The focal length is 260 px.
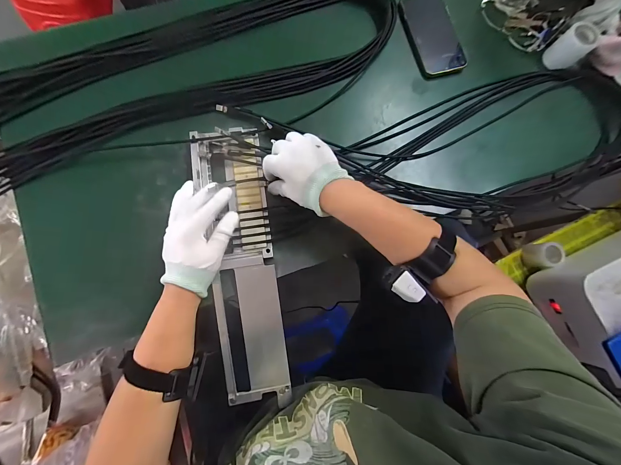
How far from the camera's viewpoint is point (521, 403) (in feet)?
0.64

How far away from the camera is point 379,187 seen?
40.8 cm

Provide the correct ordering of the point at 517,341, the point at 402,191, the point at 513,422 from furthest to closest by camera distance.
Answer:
the point at 402,191, the point at 517,341, the point at 513,422

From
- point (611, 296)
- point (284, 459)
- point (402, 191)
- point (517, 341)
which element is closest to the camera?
point (517, 341)

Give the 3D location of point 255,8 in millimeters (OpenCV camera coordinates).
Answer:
(-93, -380, 444)

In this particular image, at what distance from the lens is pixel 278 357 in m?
0.37

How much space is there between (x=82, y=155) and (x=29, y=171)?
0.226 ft

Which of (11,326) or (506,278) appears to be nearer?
(506,278)

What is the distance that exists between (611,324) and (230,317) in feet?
2.08

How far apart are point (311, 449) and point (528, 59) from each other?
698 millimetres

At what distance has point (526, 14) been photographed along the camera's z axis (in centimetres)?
47.3

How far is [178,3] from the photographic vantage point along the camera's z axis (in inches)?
17.64

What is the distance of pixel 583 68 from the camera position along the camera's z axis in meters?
0.45

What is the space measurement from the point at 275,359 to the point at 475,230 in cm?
115.7

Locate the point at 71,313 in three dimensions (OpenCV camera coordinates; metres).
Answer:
(-0.317, 0.108, 0.349)

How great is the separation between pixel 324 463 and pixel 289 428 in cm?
8.3

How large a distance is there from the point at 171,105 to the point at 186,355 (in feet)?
1.20

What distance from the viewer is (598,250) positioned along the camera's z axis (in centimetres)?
61.3

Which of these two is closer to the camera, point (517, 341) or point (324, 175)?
point (517, 341)

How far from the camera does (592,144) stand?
0.44 m

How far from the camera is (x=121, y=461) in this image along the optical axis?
0.28 meters

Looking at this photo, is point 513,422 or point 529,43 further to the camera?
point 529,43

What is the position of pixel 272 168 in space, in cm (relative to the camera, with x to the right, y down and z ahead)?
(-5.1, -8.5, 34.9)
